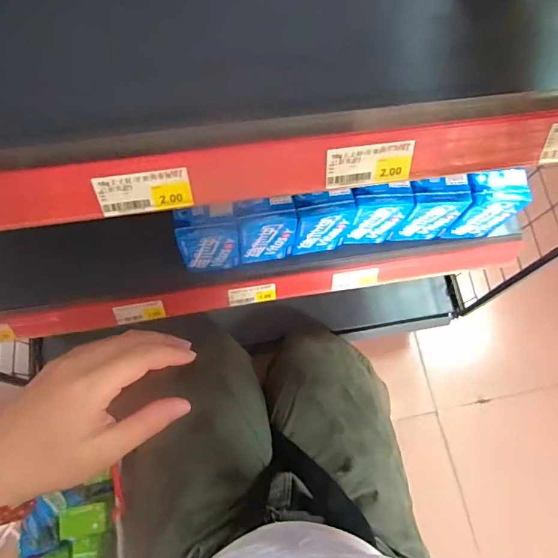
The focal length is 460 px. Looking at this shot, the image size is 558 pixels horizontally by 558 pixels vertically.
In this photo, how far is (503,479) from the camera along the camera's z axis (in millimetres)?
911

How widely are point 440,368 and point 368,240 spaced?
0.525m

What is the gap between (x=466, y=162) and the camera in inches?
13.15

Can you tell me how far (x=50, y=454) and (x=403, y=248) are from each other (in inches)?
18.91

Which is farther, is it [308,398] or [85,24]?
[308,398]

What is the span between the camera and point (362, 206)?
1.667ft

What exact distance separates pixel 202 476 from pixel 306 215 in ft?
1.130

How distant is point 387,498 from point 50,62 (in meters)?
0.629

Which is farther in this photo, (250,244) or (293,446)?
(293,446)

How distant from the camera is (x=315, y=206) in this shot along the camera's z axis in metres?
0.503

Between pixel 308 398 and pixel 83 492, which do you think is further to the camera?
pixel 83 492

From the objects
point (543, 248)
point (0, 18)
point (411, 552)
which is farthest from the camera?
point (543, 248)

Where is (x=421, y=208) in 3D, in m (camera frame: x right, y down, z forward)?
(0.159, -0.079, 0.519)

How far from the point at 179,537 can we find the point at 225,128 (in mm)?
464

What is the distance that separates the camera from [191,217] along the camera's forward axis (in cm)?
49.0

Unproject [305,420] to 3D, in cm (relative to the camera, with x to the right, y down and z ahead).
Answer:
(3.7, 20.0, 65.2)

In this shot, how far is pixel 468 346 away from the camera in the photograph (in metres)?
0.991

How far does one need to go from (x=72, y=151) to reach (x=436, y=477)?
0.937 m

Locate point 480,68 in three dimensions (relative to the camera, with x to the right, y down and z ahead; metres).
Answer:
(0.156, -0.163, 0.358)

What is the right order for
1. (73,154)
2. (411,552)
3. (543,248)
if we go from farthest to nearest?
(543,248), (411,552), (73,154)

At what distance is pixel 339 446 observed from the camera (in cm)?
61.0

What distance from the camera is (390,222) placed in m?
0.548

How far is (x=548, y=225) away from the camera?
593 mm
